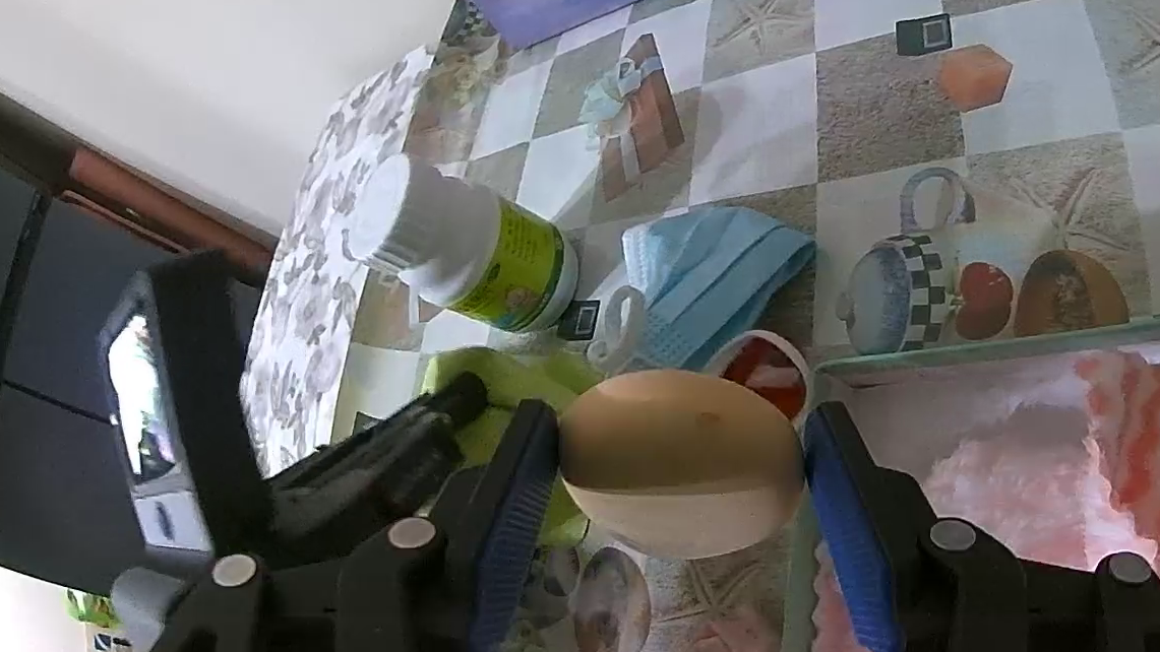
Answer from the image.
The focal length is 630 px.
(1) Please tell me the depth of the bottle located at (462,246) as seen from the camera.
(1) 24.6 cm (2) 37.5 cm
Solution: (1)
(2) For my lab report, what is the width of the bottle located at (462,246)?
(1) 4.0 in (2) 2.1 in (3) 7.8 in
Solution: (2)
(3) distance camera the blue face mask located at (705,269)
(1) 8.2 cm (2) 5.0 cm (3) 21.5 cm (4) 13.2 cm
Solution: (3)
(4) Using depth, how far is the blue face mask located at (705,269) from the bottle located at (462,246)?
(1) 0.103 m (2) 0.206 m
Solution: (1)
